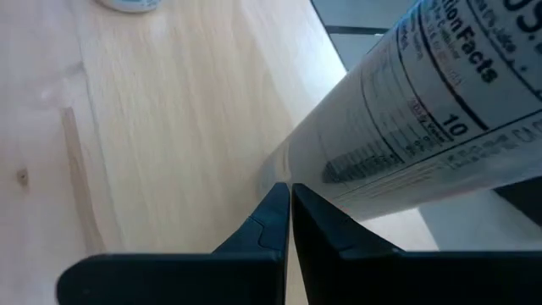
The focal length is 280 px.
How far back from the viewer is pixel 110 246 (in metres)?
0.253

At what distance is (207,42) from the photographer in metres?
0.203

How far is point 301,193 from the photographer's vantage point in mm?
93

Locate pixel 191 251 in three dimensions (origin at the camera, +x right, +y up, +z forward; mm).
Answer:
(-41, -53, 144)

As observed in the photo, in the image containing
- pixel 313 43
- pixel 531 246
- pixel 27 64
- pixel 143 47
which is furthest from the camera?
pixel 531 246

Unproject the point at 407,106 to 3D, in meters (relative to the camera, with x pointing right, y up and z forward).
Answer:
(0.039, 0.012, 0.077)

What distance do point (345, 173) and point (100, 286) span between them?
85 mm

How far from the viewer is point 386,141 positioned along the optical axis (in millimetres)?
85

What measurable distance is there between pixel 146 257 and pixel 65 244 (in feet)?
0.905

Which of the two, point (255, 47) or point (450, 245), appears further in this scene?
point (450, 245)

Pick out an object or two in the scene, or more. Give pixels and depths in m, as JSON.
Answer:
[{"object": "pale can", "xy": [406, 119], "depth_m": 0.078}]

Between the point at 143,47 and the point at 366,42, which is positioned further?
the point at 366,42

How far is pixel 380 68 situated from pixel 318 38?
0.608 ft

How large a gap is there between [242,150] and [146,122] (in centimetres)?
6.0

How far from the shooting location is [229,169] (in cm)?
17.0

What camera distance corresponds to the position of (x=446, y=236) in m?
1.530

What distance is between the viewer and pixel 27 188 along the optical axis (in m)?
0.249

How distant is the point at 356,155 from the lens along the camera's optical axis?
0.096 metres
